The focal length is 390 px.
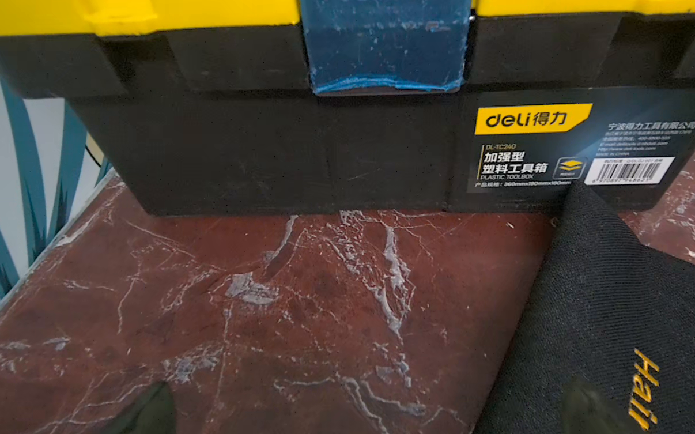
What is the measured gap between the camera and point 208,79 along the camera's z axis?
16.9cm

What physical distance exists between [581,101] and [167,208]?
246mm

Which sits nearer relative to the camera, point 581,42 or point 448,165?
point 581,42

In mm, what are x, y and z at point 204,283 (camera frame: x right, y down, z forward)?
(-83, 35, 237)

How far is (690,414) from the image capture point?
166mm

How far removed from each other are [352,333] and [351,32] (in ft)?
0.46

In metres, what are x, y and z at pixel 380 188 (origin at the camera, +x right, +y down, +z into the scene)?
(0.020, -0.017, 0.230)

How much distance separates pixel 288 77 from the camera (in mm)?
164

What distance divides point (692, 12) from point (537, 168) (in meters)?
0.09

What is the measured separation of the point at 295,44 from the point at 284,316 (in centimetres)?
13.4

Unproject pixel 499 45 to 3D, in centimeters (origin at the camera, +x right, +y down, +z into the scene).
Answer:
(6.1, -6.4, 14.5)

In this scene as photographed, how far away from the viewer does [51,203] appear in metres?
0.33

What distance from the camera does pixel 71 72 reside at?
0.17 metres

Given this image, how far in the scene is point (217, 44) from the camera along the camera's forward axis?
0.15 meters

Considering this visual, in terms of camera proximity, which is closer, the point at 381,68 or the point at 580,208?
the point at 381,68

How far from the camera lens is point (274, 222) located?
0.26m

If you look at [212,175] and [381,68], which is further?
[212,175]

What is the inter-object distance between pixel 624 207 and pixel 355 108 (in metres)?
0.18

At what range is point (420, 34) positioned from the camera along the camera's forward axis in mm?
143

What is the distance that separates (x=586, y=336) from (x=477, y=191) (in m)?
0.09

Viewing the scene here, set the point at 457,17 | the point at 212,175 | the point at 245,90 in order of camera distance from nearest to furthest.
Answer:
the point at 457,17 < the point at 245,90 < the point at 212,175

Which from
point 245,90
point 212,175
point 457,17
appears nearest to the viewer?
point 457,17

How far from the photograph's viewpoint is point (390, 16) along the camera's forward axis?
139 mm
